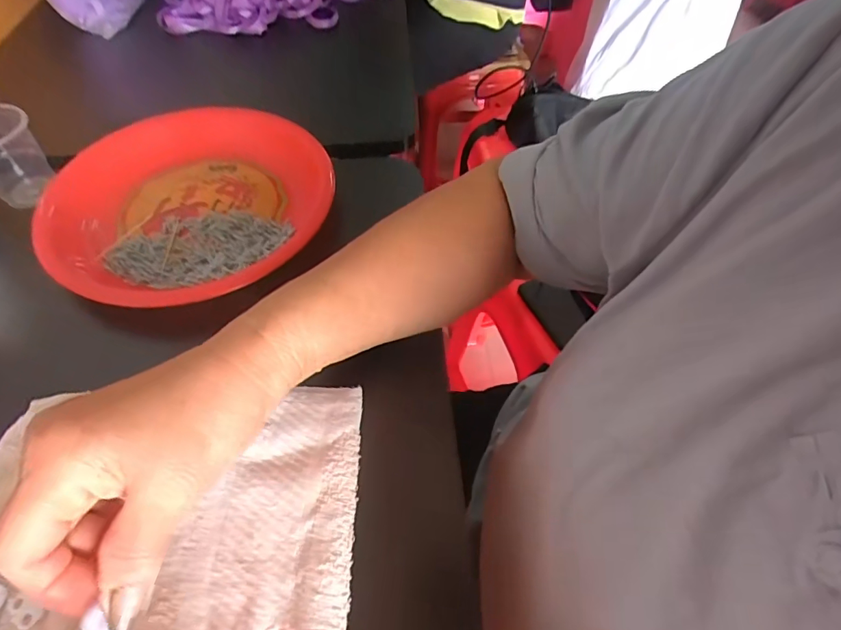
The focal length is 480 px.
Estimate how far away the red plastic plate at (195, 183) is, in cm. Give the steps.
Endpoints: (32, 246), (334, 170)
Actual size ≈ 26.1 cm
Size in the image = √((334 - 32)² + (246 - 170)²) = 311 px
Depth = focal length × actual size / size in the image = 480 × 26.1 / 311 = 40.3 cm
